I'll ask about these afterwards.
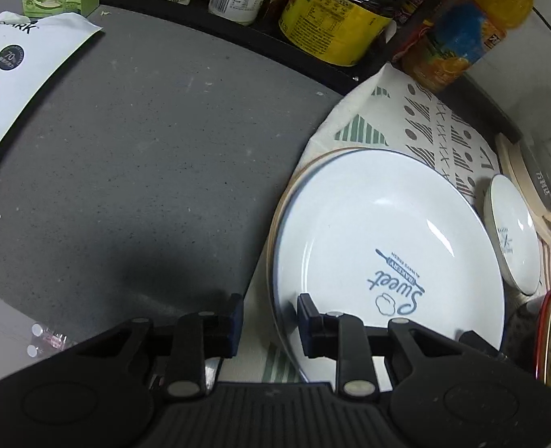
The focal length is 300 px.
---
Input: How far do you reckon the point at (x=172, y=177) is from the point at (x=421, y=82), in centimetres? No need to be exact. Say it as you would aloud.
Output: Thirty-eight centimetres
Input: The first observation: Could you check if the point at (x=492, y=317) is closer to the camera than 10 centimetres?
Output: No
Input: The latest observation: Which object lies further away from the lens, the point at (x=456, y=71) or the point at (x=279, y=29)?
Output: The point at (x=456, y=71)
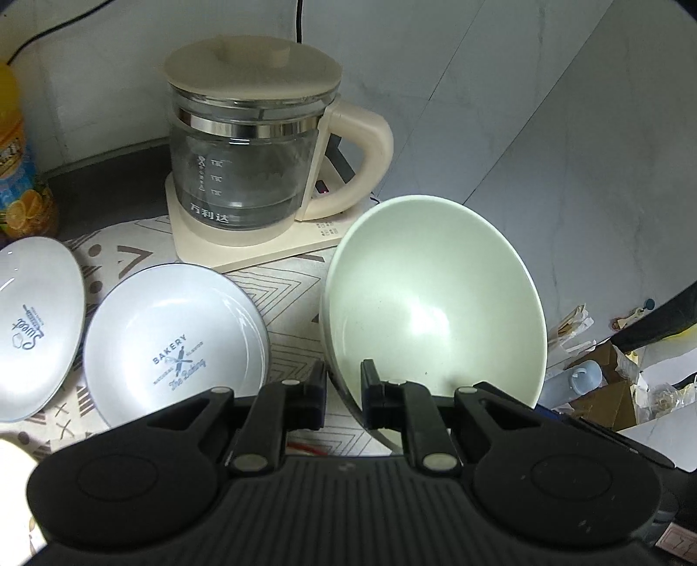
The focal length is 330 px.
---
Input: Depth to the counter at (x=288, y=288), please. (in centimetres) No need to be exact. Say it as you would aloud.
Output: Thirty-five centimetres
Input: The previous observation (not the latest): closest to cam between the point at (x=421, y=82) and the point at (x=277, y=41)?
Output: The point at (x=277, y=41)
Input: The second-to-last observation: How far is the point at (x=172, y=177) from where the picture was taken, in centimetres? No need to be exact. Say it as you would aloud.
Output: Twenty-one centimetres
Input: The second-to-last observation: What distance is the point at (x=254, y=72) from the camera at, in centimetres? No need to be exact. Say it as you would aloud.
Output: Twenty-seven centimetres
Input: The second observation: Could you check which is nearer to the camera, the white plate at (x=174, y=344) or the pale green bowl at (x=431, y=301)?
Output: The pale green bowl
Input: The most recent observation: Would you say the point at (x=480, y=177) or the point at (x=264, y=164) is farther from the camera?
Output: The point at (x=480, y=177)
